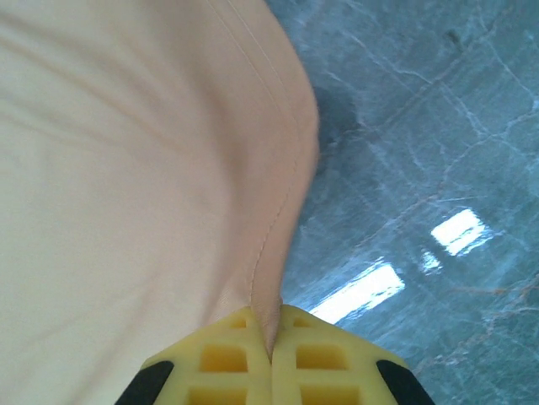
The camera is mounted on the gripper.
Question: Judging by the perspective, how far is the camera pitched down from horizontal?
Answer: ~74 deg

